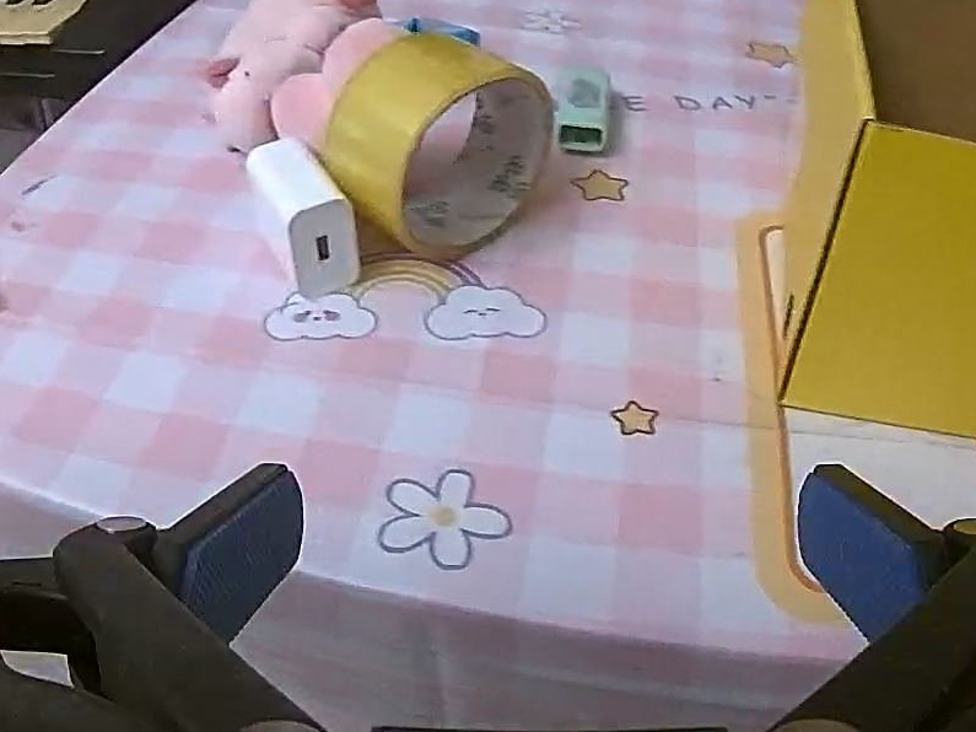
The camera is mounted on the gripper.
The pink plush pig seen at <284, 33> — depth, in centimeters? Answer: 40.9
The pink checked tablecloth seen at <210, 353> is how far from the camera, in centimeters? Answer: 32.4
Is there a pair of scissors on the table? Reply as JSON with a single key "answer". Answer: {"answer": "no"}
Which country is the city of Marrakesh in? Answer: Marrakesh is in Morocco.
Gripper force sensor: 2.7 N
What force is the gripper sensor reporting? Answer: 2.7 N
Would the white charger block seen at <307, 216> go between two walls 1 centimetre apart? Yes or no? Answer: no
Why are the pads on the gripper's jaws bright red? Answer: The pads on the gripper's jaws are blue, not red.
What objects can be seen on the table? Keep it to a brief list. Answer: Tape roll, charger, pink plush toy, small green item, blue item, yellow box
